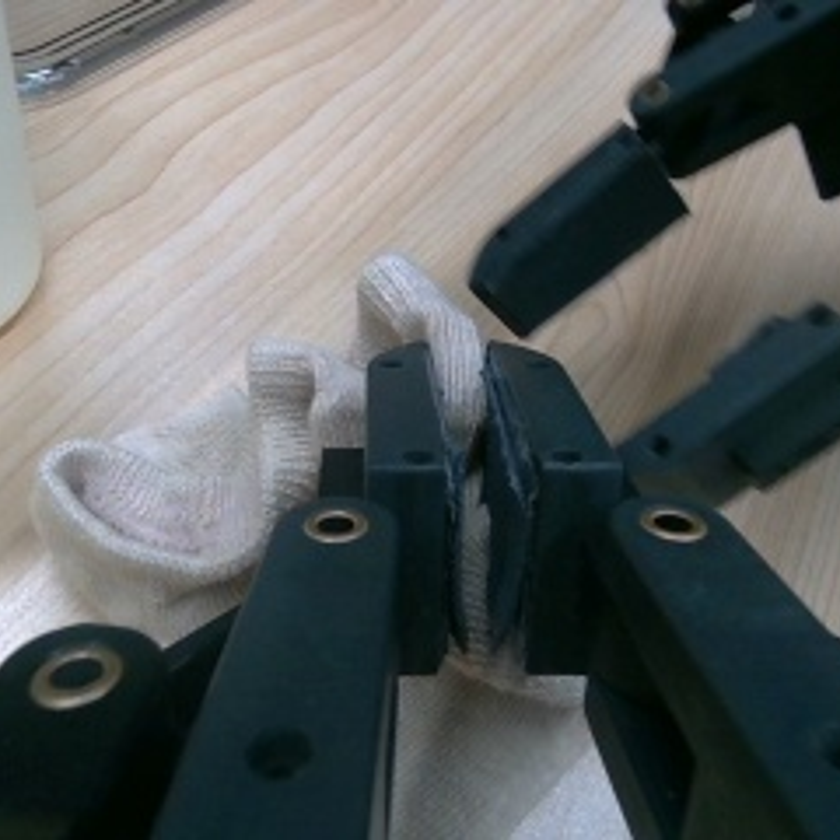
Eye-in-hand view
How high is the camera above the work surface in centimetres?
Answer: The camera is at 13.1 centimetres.
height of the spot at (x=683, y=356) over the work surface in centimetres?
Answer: It's 0.0 centimetres up.
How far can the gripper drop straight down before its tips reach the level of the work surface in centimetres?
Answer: The drop is 4.3 centimetres.
